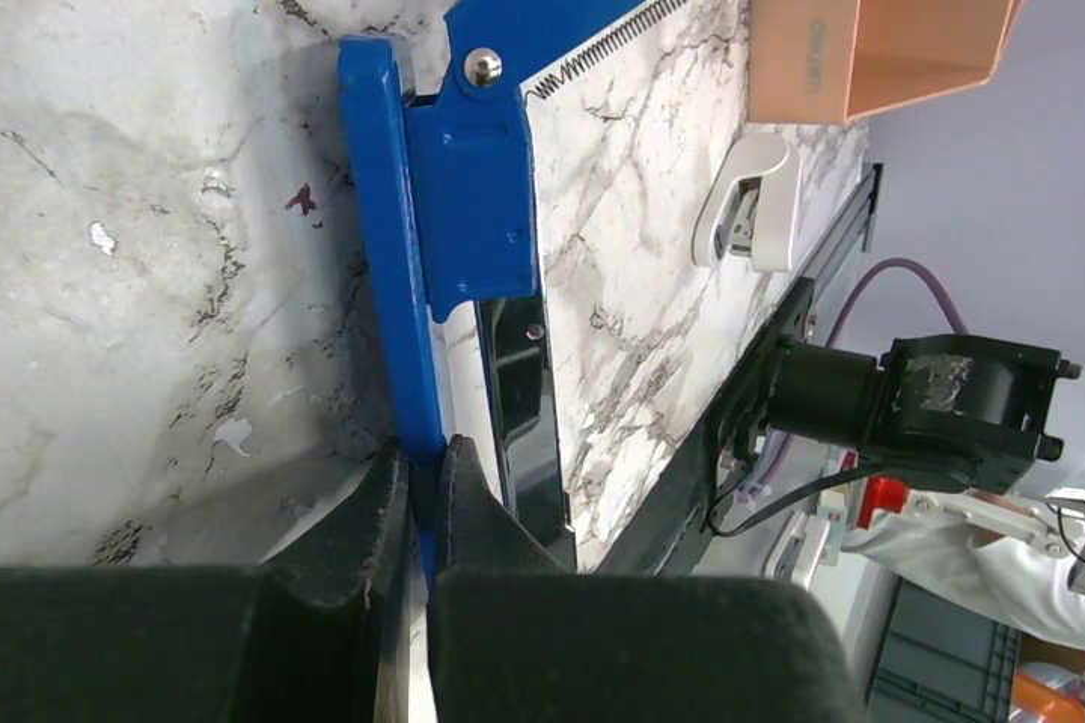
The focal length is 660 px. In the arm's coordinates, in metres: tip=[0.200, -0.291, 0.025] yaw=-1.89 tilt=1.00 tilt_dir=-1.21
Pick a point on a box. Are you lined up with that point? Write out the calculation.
Box: pixel (835, 76)
Going straight down, the gripper lands at: (380, 433)
Gap right in the picture ~ 0.238 m
Gap up in the picture ~ 0.099 m
Picture right, in the arm's axes = (cos(yaw), sin(yaw)) = (cos(-1.89), sin(-1.89)) = (-0.314, -0.949)
Picture up, in the arm's axes = (-sin(yaw), cos(yaw)) = (0.949, -0.314)
Move = gap right * picture right + gap up * picture up = 0.238 * (-0.314, -0.949) + 0.099 * (0.949, -0.314) = (0.019, -0.257) m
Target = tip + move = (0.200, -0.291) + (0.019, -0.257) = (0.219, -0.548) m
Length of the move = sqrt(0.019**2 + (-0.257)**2) = 0.258 m
Lined up (within 0.02 m)? 0.258 >= 0.02, so no
